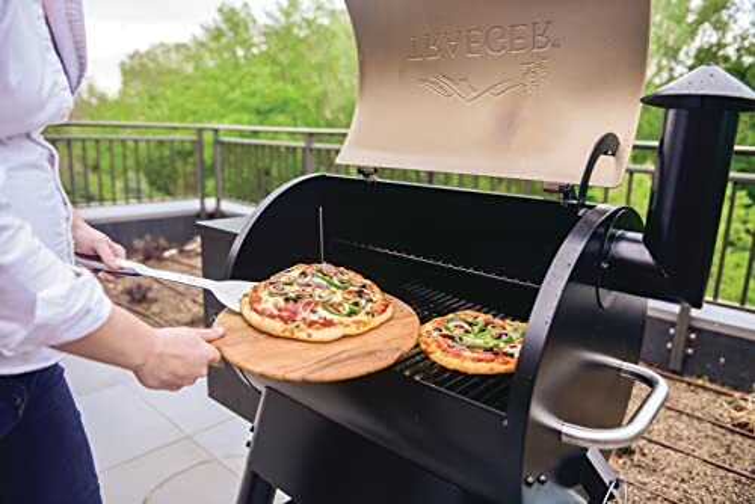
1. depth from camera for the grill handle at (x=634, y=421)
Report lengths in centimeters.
106.2 cm
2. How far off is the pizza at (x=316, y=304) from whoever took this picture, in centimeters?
129.8 cm
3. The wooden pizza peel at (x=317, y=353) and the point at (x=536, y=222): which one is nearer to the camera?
the wooden pizza peel at (x=317, y=353)
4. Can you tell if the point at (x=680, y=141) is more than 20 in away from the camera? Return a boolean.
true
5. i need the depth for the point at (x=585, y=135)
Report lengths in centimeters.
131.7 cm
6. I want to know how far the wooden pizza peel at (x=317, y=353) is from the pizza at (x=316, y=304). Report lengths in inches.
7.1 in
